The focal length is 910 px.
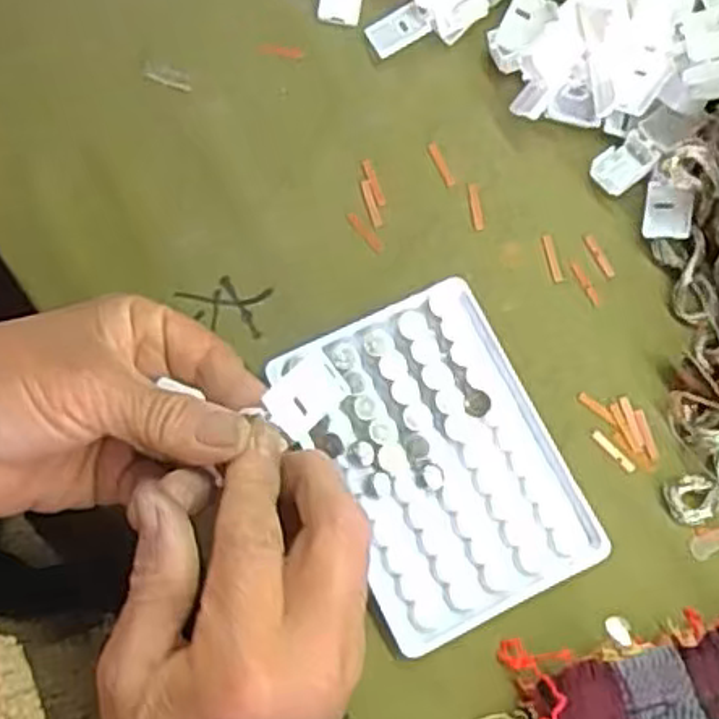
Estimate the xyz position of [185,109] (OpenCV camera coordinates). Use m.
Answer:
(-0.079, -0.113, 0.407)

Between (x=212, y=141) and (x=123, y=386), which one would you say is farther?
(x=212, y=141)

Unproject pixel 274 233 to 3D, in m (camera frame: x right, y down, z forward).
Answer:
(-0.037, -0.055, 0.394)

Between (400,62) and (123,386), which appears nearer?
(123,386)

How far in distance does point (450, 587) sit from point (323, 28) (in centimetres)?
25.7

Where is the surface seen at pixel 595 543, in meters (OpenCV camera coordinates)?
(0.094, 0.074, 0.369)

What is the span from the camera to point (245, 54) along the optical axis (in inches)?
16.37

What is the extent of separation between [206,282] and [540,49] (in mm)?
178

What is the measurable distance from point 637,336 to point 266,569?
8.33 inches

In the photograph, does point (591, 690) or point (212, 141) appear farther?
point (212, 141)

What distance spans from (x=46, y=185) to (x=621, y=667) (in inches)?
12.03

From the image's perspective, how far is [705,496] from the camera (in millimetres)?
378

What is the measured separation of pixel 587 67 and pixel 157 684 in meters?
0.302

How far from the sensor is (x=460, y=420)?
1.231 ft

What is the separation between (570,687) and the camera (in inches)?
13.40

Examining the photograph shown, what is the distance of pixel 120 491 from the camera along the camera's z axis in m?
0.326

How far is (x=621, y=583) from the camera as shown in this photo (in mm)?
369

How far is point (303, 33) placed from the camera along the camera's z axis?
0.420 m

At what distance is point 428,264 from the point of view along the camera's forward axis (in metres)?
0.399

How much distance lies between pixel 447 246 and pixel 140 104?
0.153 meters

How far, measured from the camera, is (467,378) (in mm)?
378

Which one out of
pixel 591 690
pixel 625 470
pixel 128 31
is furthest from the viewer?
pixel 128 31

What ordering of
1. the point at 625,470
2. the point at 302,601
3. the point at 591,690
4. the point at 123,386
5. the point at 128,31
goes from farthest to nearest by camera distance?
1. the point at 128,31
2. the point at 625,470
3. the point at 591,690
4. the point at 123,386
5. the point at 302,601
